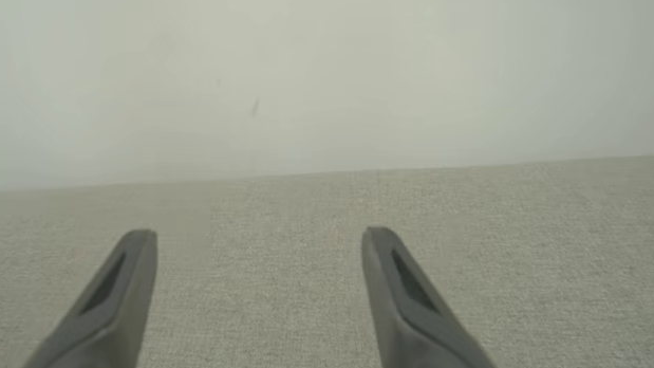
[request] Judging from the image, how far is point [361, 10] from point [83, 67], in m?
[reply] 0.284
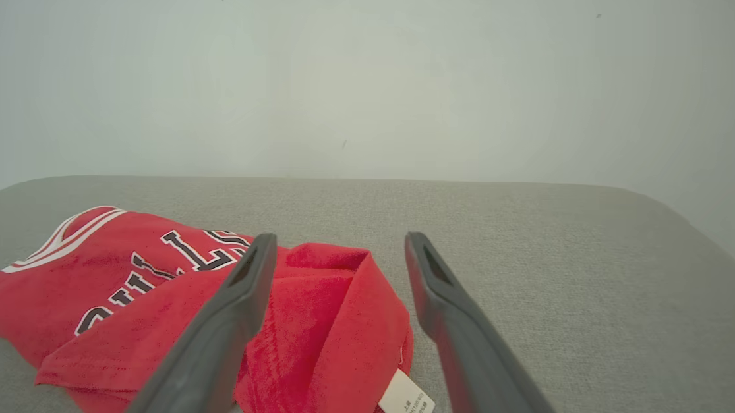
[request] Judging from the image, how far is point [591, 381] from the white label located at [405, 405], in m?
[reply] 0.122
